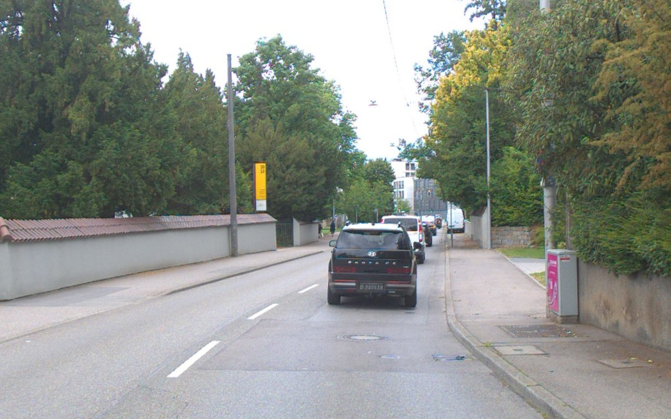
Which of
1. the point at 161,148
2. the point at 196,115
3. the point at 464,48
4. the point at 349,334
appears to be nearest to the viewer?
the point at 349,334

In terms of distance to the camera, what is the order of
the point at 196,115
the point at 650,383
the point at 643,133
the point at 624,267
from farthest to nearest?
the point at 196,115 > the point at 624,267 > the point at 643,133 > the point at 650,383

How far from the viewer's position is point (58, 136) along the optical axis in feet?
93.8

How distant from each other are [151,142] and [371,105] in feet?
52.7

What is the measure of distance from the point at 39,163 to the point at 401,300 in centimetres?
1459

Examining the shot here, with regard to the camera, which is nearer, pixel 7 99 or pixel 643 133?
pixel 643 133

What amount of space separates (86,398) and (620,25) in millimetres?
7018

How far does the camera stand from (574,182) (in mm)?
12101

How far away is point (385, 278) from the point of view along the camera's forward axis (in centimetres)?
1721

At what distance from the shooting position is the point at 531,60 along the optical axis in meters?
12.5

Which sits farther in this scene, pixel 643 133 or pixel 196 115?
pixel 196 115

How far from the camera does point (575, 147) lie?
12081 mm

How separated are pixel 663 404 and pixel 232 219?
116 ft

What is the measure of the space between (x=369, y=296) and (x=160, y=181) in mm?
16112

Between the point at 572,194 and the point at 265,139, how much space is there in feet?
161

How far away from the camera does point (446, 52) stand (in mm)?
53288

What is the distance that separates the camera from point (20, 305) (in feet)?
65.4

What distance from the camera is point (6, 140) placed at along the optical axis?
92.2ft

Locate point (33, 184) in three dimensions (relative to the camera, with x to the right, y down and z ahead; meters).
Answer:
(-9.56, -0.74, 27.69)

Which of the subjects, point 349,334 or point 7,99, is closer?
point 349,334

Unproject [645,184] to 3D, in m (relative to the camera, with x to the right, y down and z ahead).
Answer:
(3.57, -0.28, 9.94)

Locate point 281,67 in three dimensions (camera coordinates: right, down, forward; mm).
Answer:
(-4310, -10915, 70579)

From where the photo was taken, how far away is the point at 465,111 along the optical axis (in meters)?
47.8
